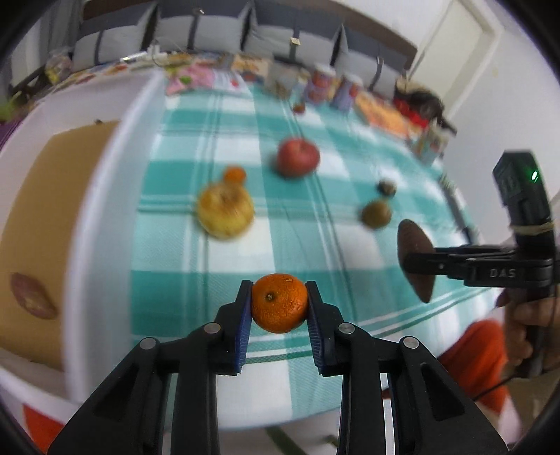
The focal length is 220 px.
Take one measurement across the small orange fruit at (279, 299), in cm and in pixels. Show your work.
Physical size ~ 3.1 cm
Opposite edges: (279, 273), (279, 333)
Apparent size = 333 - 273 = 60 px
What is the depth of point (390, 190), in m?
0.37
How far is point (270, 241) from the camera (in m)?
0.27
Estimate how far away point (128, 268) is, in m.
0.19
